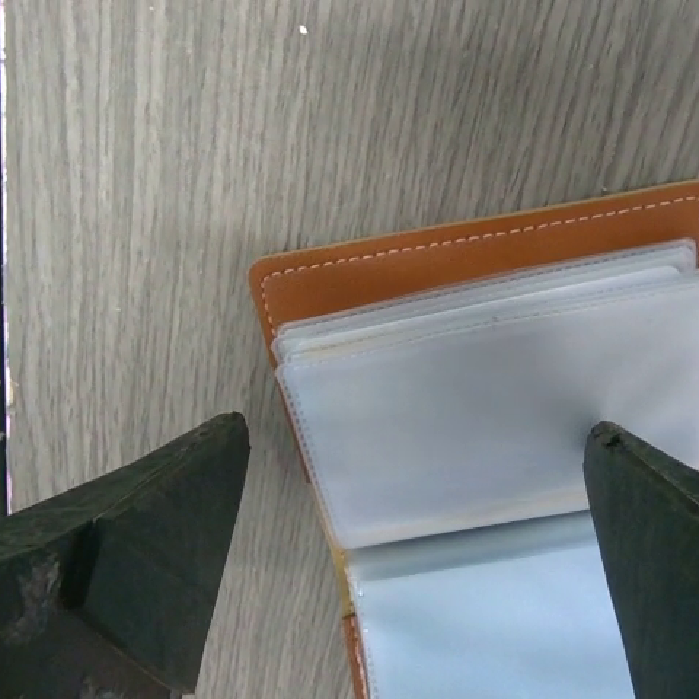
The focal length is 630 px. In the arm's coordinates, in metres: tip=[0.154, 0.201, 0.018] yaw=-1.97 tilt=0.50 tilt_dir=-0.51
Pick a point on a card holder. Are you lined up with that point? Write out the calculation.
Card holder: pixel (476, 335)
Where the gripper would land: (412, 433)
Offset right in the image ≈ 0.014 m
Offset up in the image ≈ 0.026 m
Image right, in the arm's axes = (cos(yaw), sin(yaw)) = (cos(-1.97), sin(-1.97)) = (-0.389, -0.921)
Image up, in the arm's axes = (-sin(yaw), cos(yaw)) = (0.921, -0.389)
Move = offset right · image right + offset up · image up = 0.014 · (-0.389, -0.921) + 0.026 · (0.921, -0.389) = (0.018, -0.023) m
Goal = tip + move = (0.154, 0.201) + (0.018, -0.023) = (0.172, 0.178) m
Distance to move = √(0.018² + (-0.023)²) = 0.029 m
Lined up (within 0.02 m)? 0.029 ≥ 0.02, so no
